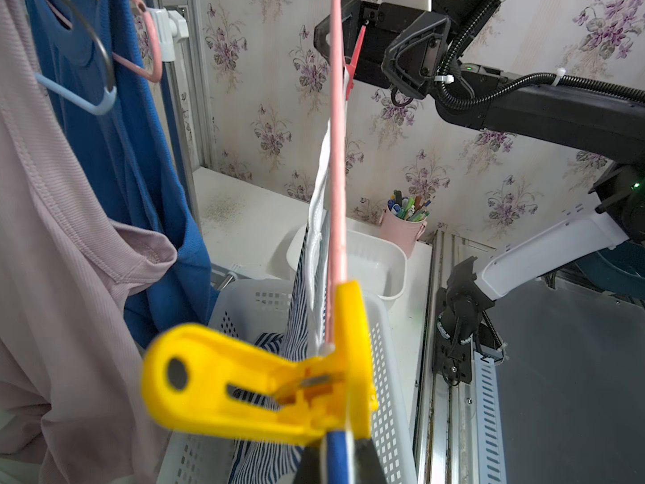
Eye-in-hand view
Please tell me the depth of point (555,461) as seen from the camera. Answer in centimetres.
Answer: Approximately 44.2 cm.
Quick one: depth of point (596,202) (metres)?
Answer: 0.370 m from the camera.
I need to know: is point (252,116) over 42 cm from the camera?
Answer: yes
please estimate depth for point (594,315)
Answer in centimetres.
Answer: The camera is 67.8 cm from point (594,315).
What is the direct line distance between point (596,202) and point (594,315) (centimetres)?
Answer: The distance is about 47.7 cm.
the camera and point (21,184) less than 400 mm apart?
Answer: yes
